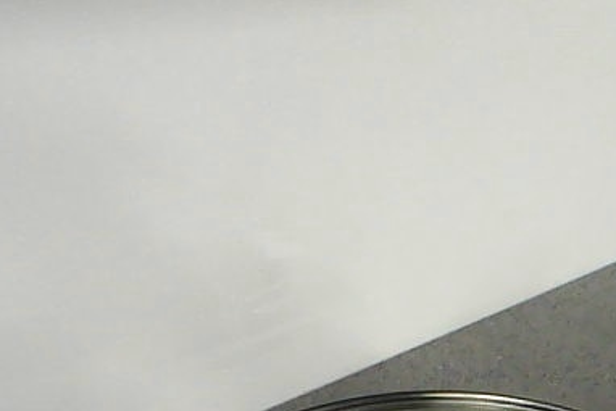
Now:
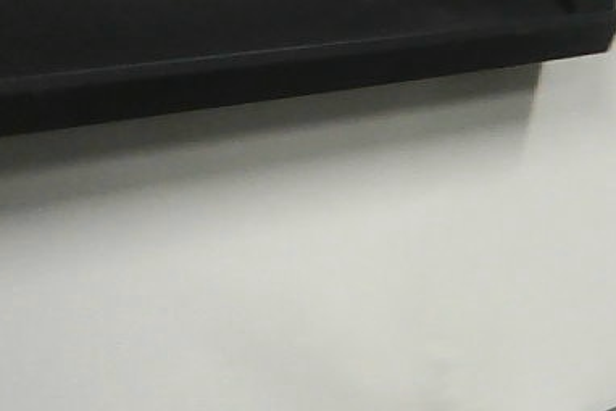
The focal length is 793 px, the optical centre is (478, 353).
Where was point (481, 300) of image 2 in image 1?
[330, 180]
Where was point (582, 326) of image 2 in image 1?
[457, 220]
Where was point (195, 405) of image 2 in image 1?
out of view
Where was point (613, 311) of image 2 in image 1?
[494, 203]
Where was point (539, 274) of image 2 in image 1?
[409, 149]
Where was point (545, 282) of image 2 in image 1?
[416, 161]
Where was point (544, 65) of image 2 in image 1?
out of view
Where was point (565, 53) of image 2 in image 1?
out of view
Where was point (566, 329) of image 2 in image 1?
[437, 223]
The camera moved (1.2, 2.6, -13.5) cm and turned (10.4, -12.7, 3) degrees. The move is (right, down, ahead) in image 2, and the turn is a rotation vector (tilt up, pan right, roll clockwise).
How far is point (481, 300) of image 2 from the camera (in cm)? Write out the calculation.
Match in image 1: (330, 180)
Lens distortion: small
Corrected for the turn = (330, 180) rotated by (-10.4, 12.7, -3) degrees = (504, 332)
Shift in y = 332 − 300 = 32 px
Pixels from centre = 332 − 353 = -21 px
Depth = (focal length × move down − pixels from centre × move ahead) ÷ shift = (793 × 2.6 − (-21) × (-13.5)) ÷ 32 = (2061.8 − 283.5) ÷ 32 = 1778.3 ÷ 32 = 55.6 cm
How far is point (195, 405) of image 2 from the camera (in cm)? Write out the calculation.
Match in image 1: out of view, so can't triangulate
Depth by eye ≈ 47.8 cm
